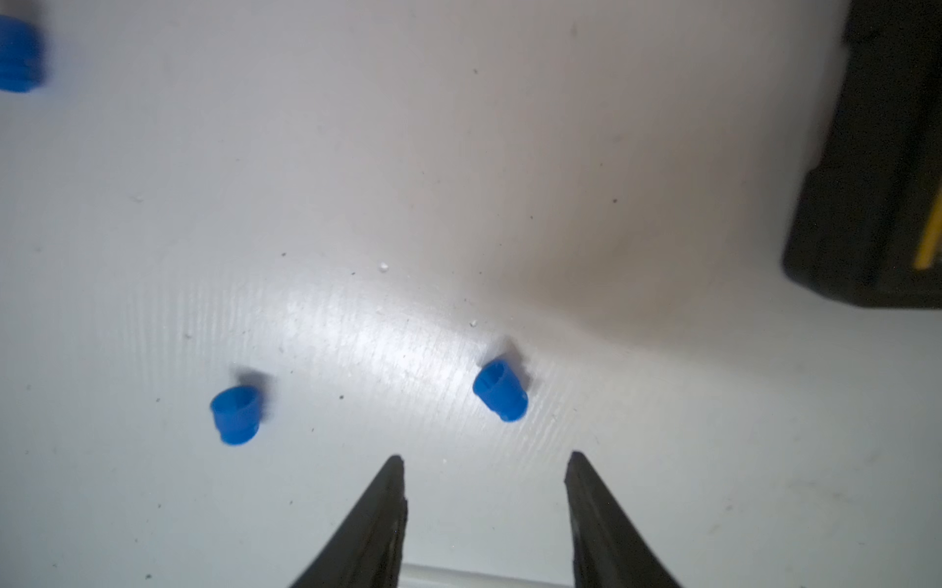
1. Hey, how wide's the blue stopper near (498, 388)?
1.6 cm.
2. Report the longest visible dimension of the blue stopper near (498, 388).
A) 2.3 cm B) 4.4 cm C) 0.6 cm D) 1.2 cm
A
